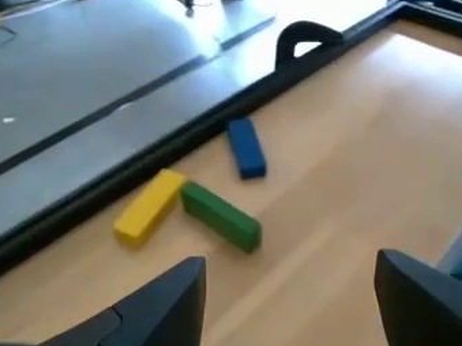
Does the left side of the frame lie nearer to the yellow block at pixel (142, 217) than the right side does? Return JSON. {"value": "yes"}
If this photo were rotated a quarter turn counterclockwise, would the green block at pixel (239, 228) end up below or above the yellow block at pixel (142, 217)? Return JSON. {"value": "above"}
